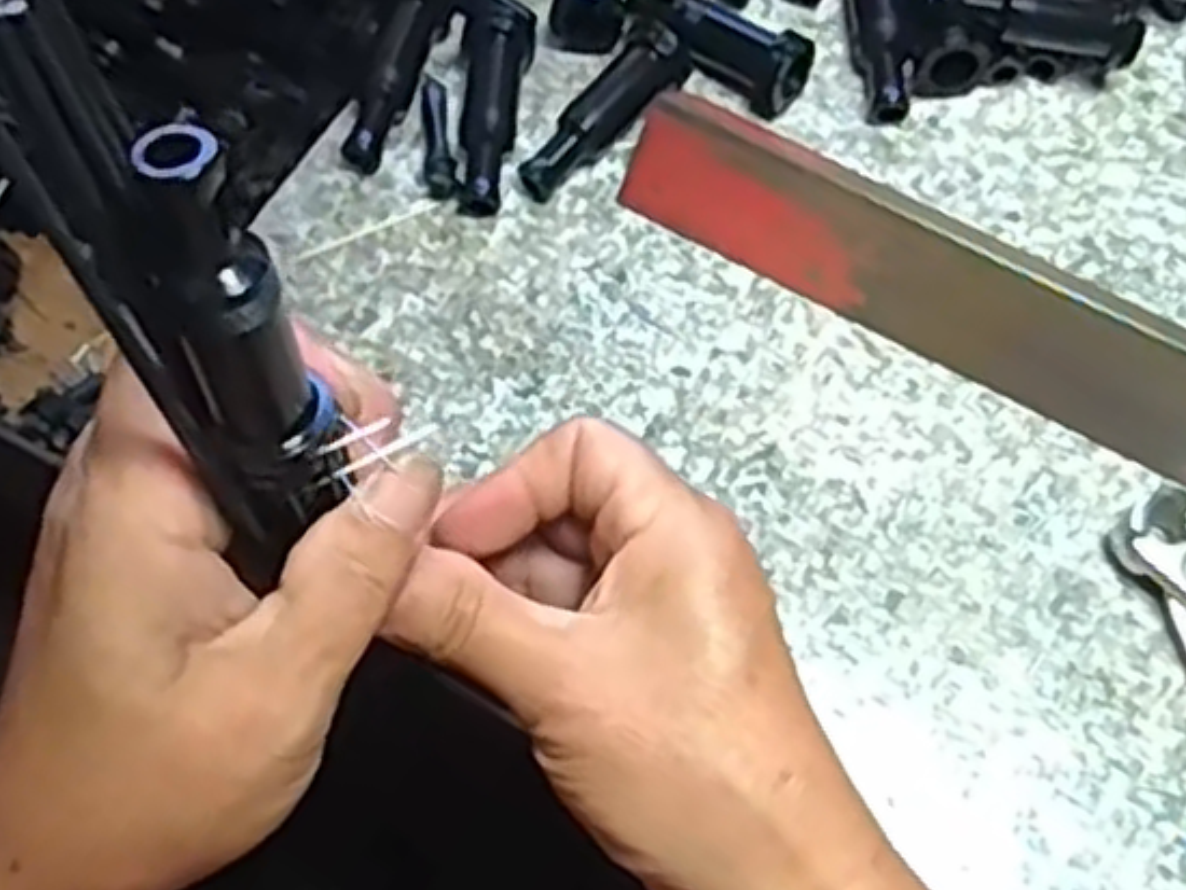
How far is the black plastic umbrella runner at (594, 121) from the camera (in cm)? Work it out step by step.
Opposite edges: (670, 30), (538, 203)
Real size ~ 6.9 cm
Apparent size = sqrt((670 - 538)**2 + (203 - 30)**2) = 218 px
Focal length ~ 1360 px
Depth = focal length * real size / apparent size = 1360 * 6.9 / 218 = 43.0 cm
